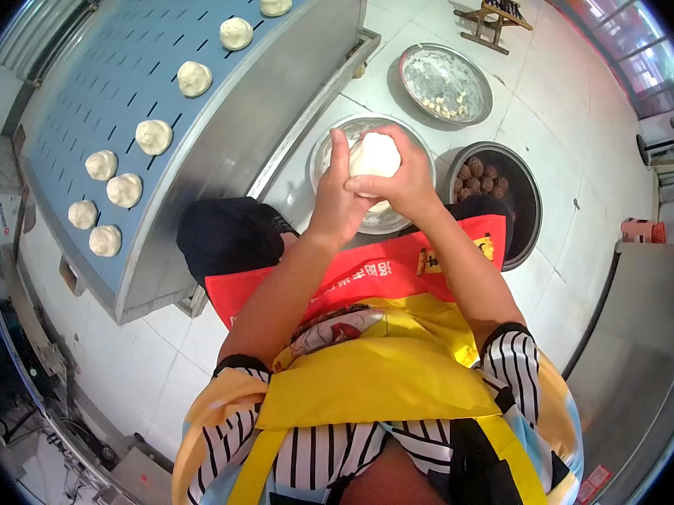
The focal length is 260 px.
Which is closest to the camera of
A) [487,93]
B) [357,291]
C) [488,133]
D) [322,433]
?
[322,433]

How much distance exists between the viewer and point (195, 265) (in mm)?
413

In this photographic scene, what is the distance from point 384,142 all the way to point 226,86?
300 mm

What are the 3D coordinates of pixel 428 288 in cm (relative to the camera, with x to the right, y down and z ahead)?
(17.7, 7.1, 47.8)

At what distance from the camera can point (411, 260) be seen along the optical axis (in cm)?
50.7

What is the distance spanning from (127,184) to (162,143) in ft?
0.326

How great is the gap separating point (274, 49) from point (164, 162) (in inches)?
11.73

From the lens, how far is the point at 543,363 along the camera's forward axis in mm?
205

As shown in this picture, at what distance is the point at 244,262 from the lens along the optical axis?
41.8 centimetres

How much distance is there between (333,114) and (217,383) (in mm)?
864

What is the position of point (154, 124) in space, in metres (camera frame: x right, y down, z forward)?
(-0.316, -0.222, 0.321)

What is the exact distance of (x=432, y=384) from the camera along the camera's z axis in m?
0.216

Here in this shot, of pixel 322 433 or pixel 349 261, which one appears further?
pixel 349 261

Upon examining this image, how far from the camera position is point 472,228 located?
1.434 feet

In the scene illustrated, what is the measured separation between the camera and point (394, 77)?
80.3cm

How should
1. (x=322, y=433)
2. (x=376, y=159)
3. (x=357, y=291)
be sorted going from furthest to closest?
1. (x=357, y=291)
2. (x=376, y=159)
3. (x=322, y=433)

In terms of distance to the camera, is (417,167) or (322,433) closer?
(322,433)

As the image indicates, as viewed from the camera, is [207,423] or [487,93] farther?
[487,93]

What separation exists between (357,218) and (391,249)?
0.752 ft

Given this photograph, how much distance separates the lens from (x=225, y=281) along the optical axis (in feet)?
1.309

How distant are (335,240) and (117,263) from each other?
0.469m

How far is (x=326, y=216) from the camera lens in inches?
10.90

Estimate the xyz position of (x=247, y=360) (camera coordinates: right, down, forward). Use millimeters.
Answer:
(-111, 135, 286)
